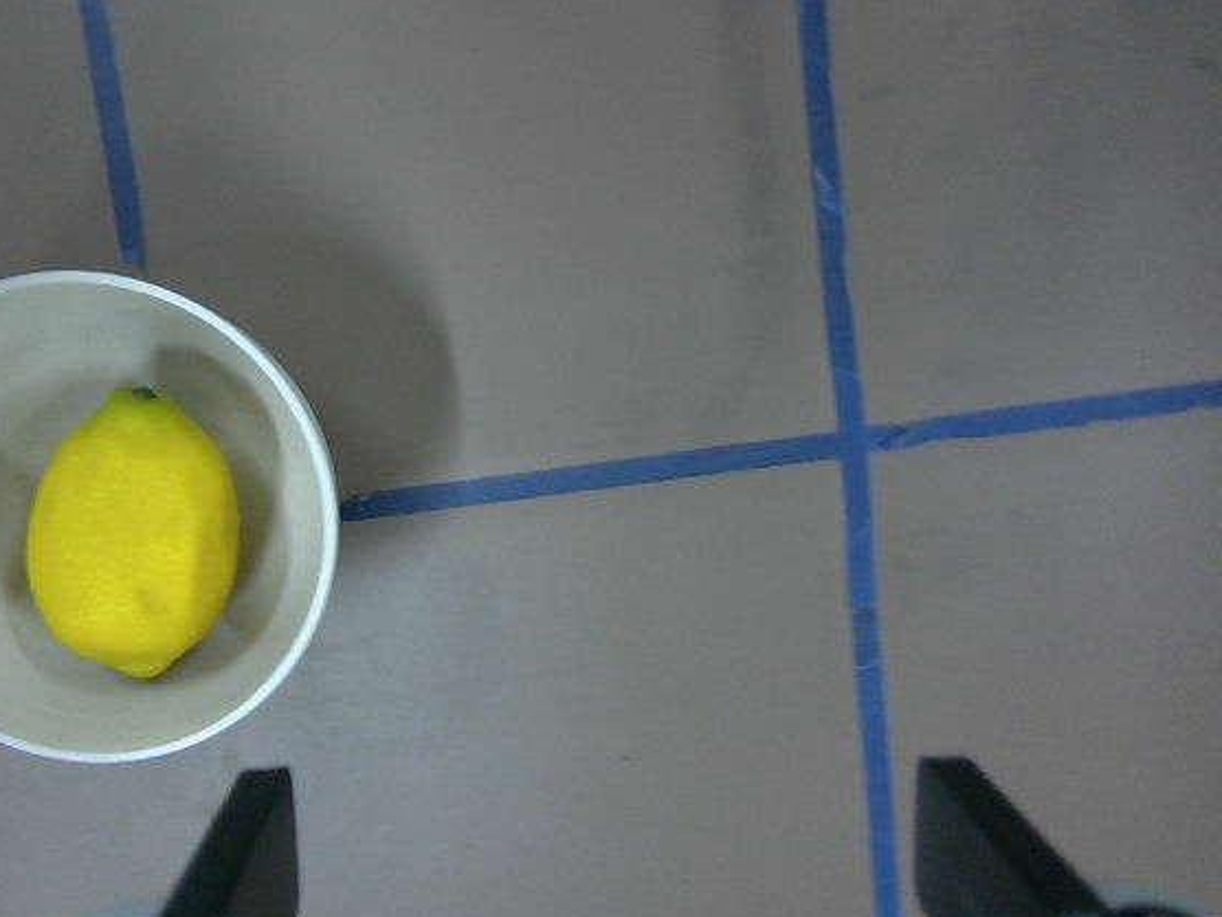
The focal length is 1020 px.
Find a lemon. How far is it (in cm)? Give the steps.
Location: (135, 515)
Endpoints: (47, 625), (221, 451)
Apparent size = sqrt((221 - 47)^2 + (625 - 451)^2) = 246 px
True size: about 7.7 cm
Distance from the camera = focal length * true size / apparent size = 1020 * 7.7 / 246 = 31.9 cm
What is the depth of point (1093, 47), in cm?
34.1
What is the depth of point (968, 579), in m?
0.369
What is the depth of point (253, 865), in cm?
12.4
